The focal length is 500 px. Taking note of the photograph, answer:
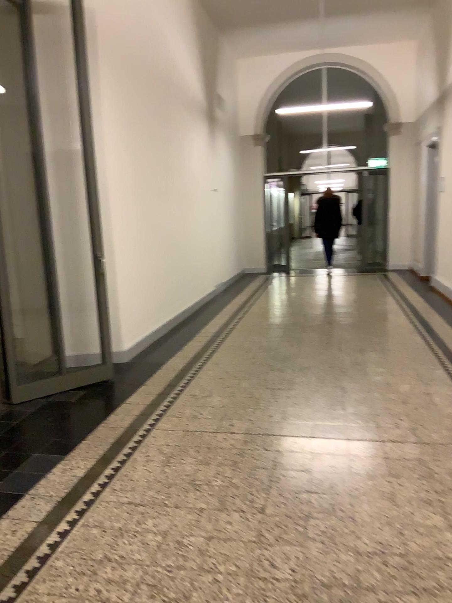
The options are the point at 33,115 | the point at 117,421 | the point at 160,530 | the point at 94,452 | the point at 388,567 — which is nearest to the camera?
the point at 388,567

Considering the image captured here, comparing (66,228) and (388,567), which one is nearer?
(388,567)

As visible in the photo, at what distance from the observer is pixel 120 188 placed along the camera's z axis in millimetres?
4473

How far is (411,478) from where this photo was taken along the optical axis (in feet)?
8.39

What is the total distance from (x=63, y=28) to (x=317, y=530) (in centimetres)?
423

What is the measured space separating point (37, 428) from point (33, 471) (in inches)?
19.8

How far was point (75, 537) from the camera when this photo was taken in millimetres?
2203

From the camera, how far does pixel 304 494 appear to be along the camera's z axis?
7.97 ft

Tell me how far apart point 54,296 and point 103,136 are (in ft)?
4.92

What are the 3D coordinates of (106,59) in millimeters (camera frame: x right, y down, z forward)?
(-1040, -2060, 4375)

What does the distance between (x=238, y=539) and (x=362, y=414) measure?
1540 mm

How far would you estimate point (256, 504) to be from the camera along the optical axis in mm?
2359

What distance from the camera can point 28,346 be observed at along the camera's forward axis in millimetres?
4625

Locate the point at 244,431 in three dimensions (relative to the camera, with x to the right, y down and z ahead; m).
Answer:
(0.12, 0.85, 3.14)

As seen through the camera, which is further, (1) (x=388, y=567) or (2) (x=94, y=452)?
(2) (x=94, y=452)

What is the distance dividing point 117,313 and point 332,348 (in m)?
1.98

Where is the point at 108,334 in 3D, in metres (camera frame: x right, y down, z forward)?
(-0.99, 0.34, 4.25)

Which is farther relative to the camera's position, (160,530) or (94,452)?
(94,452)

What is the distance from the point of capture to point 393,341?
479cm

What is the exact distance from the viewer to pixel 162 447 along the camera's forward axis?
9.77 feet

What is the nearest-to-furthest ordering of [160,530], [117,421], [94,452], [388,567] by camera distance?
[388,567], [160,530], [94,452], [117,421]

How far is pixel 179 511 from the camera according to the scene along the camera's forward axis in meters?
2.33

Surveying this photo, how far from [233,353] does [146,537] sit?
2.53m
